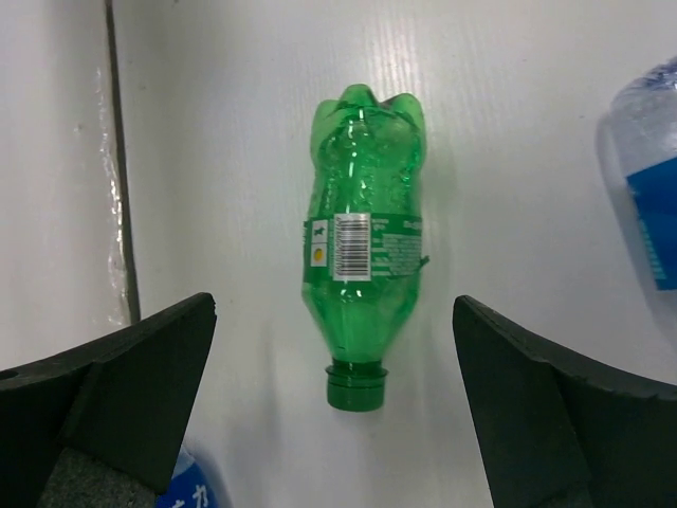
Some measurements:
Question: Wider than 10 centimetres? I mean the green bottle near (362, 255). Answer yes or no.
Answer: No.

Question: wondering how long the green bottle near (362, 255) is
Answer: 15.7 centimetres.

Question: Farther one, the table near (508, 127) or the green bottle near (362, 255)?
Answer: The table.

